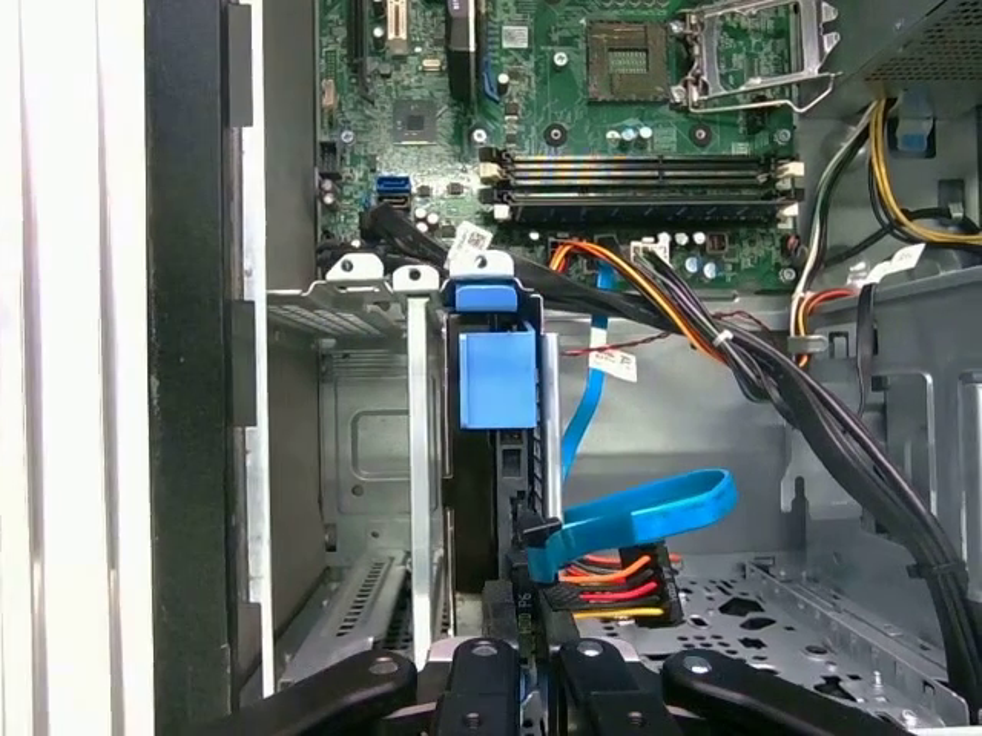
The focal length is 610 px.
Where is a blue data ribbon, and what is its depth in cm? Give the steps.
Pixel: (645, 514)
Opposite edges: (530, 556), (733, 482)
Size in the image = √((733 - 530)² + (556 - 482)²) = 216 px
Physical size ≈ 6.4 cm
Distance from the camera = focal length · physical size / size in the image = 610 · 6.4 / 216 = 18.1 cm
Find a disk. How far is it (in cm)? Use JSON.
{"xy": [494, 462], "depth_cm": 17.1}
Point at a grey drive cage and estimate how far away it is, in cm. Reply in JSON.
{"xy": [361, 445], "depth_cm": 31.7}
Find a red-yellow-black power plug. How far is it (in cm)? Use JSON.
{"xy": [614, 583], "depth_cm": 17.3}
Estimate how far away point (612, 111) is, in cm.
30.9
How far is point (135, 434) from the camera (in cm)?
31.7
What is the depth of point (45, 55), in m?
0.320
